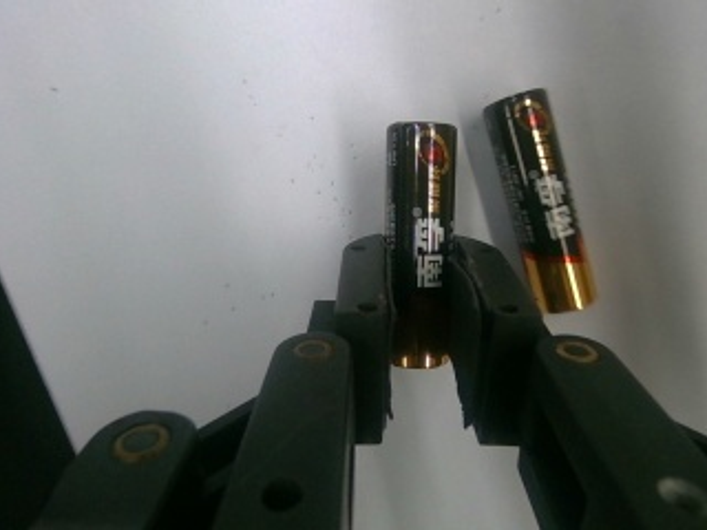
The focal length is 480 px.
**Question:** Which one's further back, the black-and-gold AA battery @ (420, 237) or the white tabletop @ (153, 166)? Answer in JSON.
**Answer:** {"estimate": "white tabletop"}

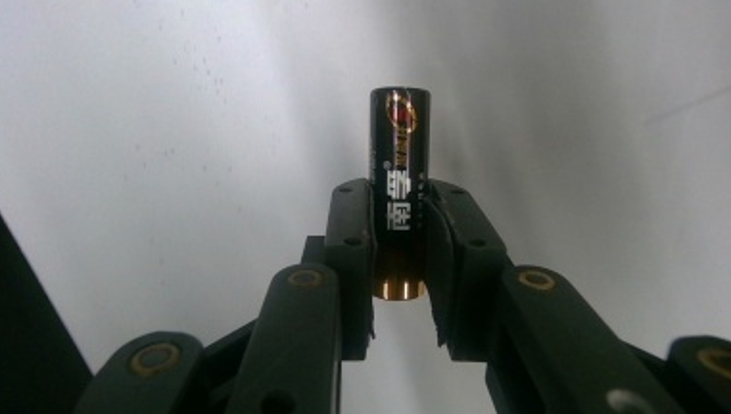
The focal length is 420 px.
**Question:** Which one's further back, the black cylindrical battery @ (400, 156) or the surface at (494, 265)? Answer in JSON.
**Answer:** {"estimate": "black cylindrical battery @ (400, 156)"}

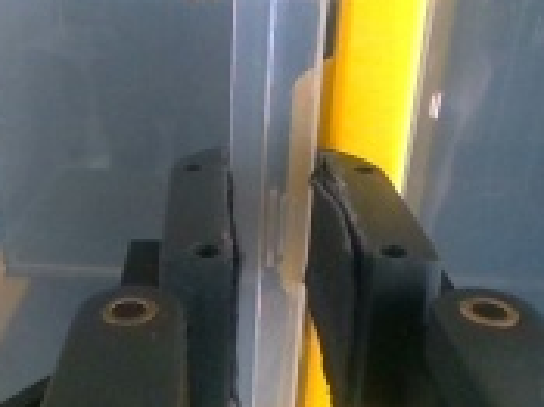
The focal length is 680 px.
**Question:** Which one's further back, the surface at (290, 349) or the surface at (377, 293)? Answer in JSON.
**Answer:** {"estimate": "surface at (290, 349)"}

